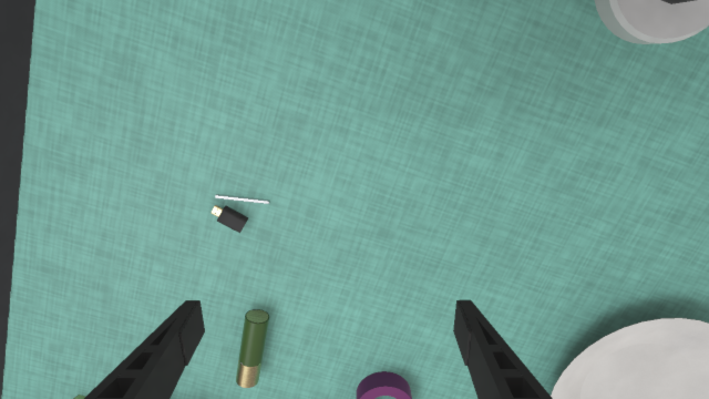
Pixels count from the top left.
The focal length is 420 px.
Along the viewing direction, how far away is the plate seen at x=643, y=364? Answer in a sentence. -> Seen from the camera, the plate seen at x=643, y=364 lies at a depth of 0.389 meters.
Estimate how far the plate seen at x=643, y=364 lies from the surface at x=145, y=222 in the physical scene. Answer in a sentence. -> A string stretched from the surface at x=145, y=222 to the plate seen at x=643, y=364 would measure 0.465 meters.
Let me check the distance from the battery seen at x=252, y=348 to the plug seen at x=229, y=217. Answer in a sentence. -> In the real scene, the battery seen at x=252, y=348 and the plug seen at x=229, y=217 are separated by 0.118 meters, point to point.
